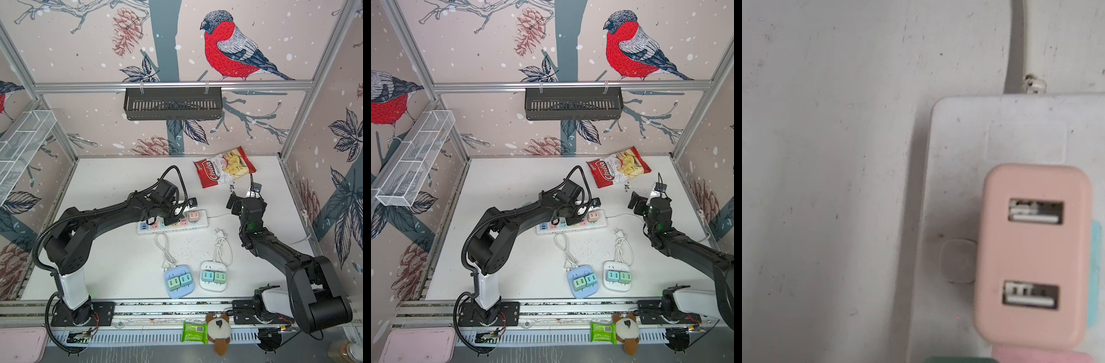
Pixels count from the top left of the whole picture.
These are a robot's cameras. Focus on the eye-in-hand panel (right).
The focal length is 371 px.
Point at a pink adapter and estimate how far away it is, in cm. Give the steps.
Pixel: (1032, 251)
Endpoints: (977, 253), (1089, 259)
Size in the image = √((1089 − 977)² + (259 − 253)²) = 112 px
True size ≈ 2.6 cm
Distance from the camera = focal length × true size ÷ size in the image = 371 × 2.6 ÷ 112 = 8.6 cm
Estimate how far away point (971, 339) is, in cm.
13.3
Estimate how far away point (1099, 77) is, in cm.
16.2
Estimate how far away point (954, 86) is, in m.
0.18
